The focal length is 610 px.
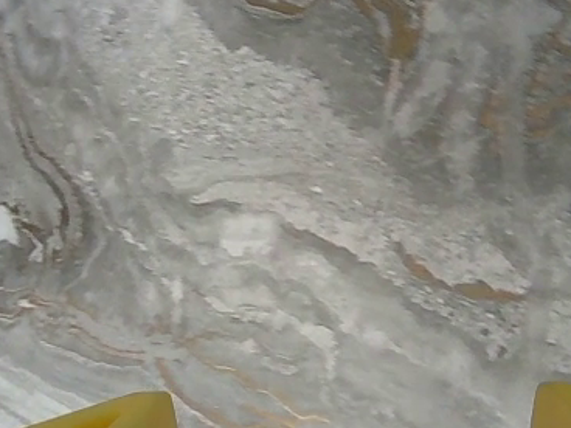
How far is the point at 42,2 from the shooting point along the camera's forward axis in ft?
0.891

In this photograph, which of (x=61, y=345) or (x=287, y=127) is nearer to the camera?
(x=287, y=127)

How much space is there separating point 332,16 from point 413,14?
28 millimetres

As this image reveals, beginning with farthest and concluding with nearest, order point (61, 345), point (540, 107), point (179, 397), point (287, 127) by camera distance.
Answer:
point (61, 345) > point (179, 397) > point (287, 127) > point (540, 107)

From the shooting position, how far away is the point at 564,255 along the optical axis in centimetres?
15.5

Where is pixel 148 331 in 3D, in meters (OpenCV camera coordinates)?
(-0.050, 0.043, 0.232)

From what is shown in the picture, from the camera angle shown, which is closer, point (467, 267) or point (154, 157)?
point (467, 267)

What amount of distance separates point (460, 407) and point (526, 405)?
0.061 ft

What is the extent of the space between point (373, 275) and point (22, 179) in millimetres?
170

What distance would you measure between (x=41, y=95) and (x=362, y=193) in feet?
0.523

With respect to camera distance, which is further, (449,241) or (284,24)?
(284,24)

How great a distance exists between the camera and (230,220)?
0.214m

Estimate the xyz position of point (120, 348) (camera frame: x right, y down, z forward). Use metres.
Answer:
(-0.062, 0.051, 0.240)

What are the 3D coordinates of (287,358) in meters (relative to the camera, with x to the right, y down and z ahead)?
(0.001, 0.047, 0.200)

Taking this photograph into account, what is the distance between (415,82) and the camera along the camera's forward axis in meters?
0.178

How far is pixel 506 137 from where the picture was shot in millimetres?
164

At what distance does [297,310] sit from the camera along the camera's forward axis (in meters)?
0.199

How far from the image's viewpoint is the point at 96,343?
247 millimetres

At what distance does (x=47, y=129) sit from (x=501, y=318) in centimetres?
20.2

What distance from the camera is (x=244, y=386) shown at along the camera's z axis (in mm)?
209

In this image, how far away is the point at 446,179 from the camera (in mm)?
173

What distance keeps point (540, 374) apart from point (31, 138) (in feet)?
0.736

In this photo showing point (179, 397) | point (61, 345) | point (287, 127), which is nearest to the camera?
point (287, 127)
